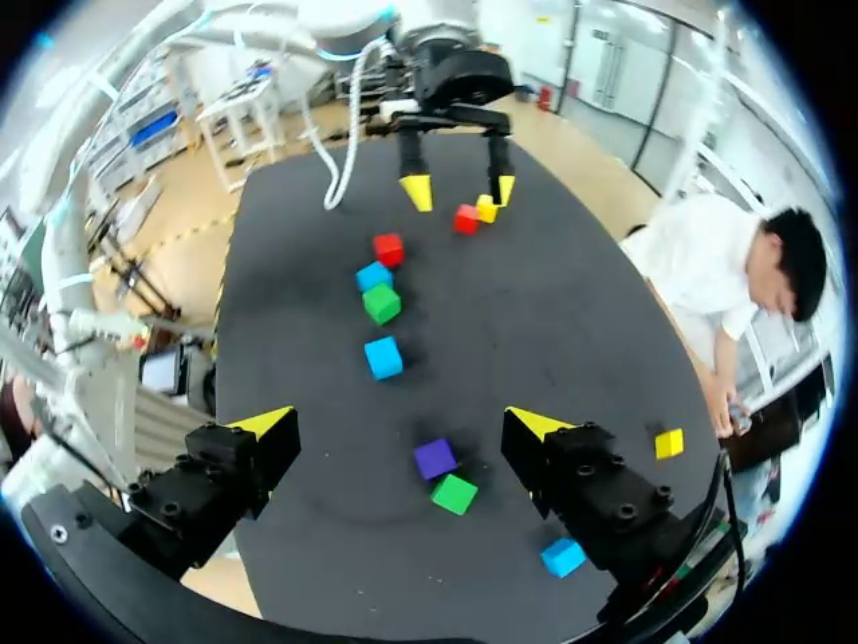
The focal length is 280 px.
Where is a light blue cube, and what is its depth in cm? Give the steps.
Location: (377, 274)
Edges: (357, 278), (392, 273)
Size in the image = sqrt((392 - 357)**2 + (278 - 273)**2) = 35 px
True size ~ 4.1 cm
Distance from the camera = focal length * true size / size in the image = 280 * 4.1 / 35 = 32.8 cm
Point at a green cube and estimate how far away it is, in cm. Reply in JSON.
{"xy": [453, 493], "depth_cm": 20.2}
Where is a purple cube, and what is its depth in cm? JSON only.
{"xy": [436, 462], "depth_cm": 21.7}
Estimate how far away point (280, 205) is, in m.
0.451
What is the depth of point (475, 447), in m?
0.251
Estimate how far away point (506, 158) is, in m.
0.271
